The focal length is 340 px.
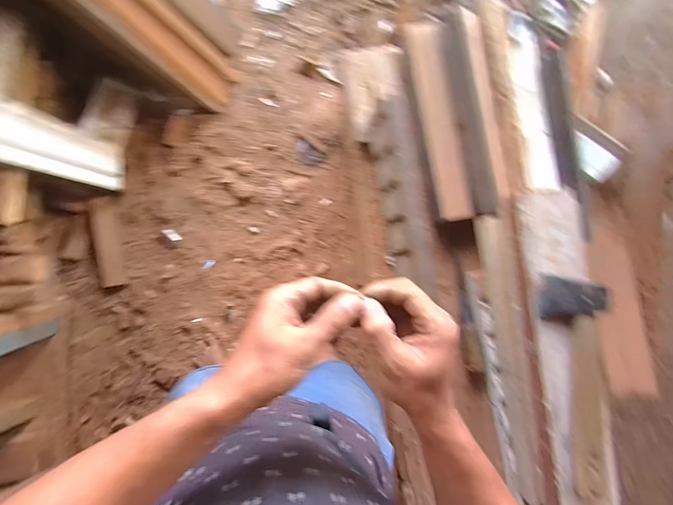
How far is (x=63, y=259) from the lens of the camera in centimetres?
122.8

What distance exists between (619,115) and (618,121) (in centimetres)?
1.5

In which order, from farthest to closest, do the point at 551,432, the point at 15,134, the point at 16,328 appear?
the point at 16,328, the point at 15,134, the point at 551,432

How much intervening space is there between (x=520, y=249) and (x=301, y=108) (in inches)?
41.15

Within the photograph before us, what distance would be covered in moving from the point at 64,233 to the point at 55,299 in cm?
24.3

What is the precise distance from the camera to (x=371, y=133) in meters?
0.728

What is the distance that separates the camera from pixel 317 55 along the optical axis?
1.359m

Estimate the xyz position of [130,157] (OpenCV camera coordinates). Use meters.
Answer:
(-0.775, -0.356, 1.269)

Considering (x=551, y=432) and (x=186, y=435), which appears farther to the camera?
(x=551, y=432)

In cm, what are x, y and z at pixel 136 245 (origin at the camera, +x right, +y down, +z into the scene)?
(-75.8, -2.5, 128.0)

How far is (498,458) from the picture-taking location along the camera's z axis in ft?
2.449

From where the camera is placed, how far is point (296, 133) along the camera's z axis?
1350 millimetres

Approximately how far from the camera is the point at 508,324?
66.9 centimetres

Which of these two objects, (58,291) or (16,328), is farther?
(58,291)

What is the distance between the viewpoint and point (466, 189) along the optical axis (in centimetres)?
73.5

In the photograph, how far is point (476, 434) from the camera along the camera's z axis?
30.04 inches

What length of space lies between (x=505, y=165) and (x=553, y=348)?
1.184 feet

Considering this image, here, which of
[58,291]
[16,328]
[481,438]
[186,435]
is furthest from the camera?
[58,291]

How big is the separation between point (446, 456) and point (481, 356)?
0.498 metres

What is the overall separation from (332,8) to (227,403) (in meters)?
1.571

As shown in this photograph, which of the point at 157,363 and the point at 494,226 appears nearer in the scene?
the point at 494,226

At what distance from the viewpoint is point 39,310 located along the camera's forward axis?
3.688ft

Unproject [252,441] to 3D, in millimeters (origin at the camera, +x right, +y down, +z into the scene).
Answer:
(-94, 211, 377)
